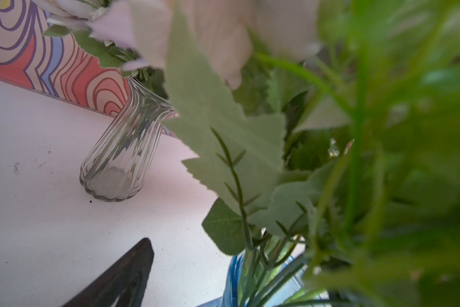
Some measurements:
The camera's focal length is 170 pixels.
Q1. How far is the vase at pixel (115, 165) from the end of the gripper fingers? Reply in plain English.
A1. From the fingertips, the distance to the vase at pixel (115, 165) comes to 27.2 centimetres.

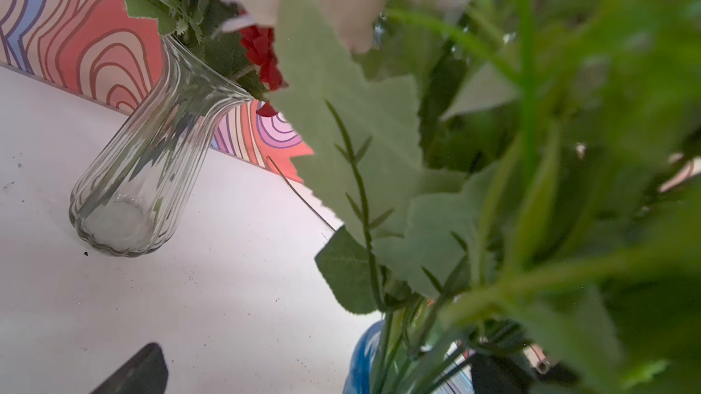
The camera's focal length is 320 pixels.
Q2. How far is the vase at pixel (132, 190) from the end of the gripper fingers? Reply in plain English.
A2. From the fingertips, the distance to the vase at pixel (132, 190) comes to 27.1 centimetres.

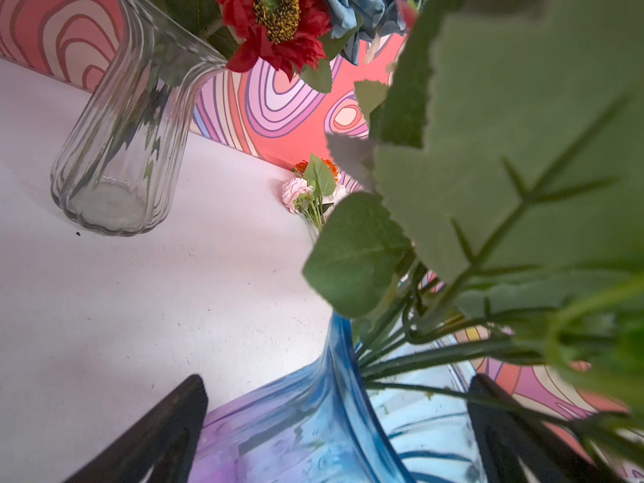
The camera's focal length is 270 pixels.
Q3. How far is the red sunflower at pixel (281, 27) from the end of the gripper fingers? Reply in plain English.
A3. From the fingertips, the distance to the red sunflower at pixel (281, 27) comes to 19.6 centimetres.

